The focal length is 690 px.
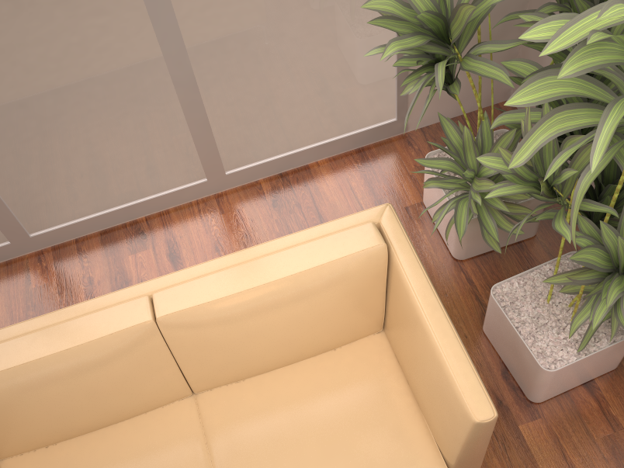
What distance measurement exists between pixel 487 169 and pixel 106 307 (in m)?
1.44

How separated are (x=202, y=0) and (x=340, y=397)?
1.62 m

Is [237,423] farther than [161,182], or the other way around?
[161,182]

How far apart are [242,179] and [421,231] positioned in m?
0.96

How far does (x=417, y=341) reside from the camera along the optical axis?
87.9 inches

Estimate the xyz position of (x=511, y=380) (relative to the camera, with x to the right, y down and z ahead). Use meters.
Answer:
(0.83, 0.61, 2.81)

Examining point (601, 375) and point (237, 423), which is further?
point (601, 375)

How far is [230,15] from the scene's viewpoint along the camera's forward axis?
2.86 m

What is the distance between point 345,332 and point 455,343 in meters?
0.52

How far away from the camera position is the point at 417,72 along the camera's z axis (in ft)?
8.47

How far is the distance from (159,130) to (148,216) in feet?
1.85

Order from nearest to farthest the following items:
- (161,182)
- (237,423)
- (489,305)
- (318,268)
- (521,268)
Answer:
(318,268), (237,423), (489,305), (521,268), (161,182)

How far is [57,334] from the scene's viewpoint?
86.9 inches

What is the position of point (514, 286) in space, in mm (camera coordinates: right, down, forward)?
(812, 210, 2754)

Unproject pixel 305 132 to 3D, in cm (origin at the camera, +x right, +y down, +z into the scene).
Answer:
(-3, -50, 347)

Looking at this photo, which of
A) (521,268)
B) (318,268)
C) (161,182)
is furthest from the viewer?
(161,182)

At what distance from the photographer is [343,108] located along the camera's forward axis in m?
3.43

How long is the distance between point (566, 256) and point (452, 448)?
41.6 inches

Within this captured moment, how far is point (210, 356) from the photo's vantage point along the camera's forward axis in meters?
2.35

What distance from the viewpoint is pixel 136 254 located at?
342 centimetres

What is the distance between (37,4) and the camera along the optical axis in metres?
2.57

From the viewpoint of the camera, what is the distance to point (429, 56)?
257cm
